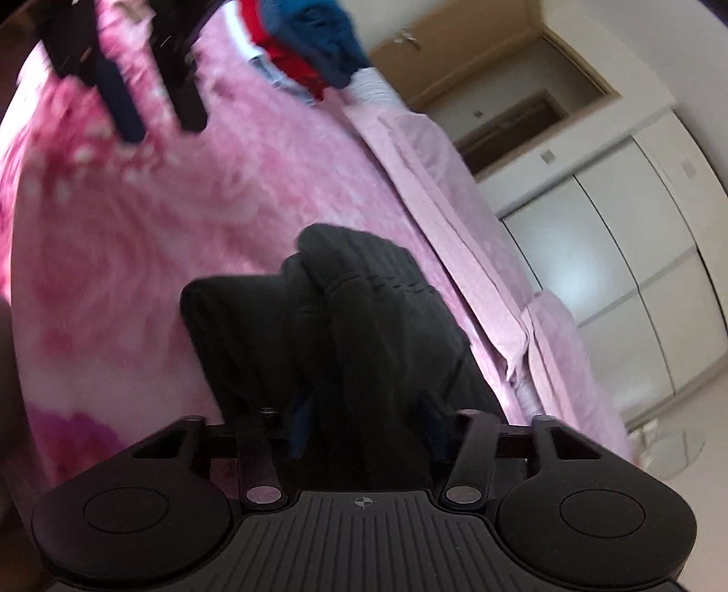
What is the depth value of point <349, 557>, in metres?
Roughly 0.042 m.
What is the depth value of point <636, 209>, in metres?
Roughly 1.729 m.
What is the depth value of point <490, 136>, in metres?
Roughly 3.352 m.
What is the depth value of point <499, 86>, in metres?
Roughly 2.953 m.
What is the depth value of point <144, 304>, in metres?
Roughly 0.123 m.
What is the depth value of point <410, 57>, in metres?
Roughly 1.780 m.
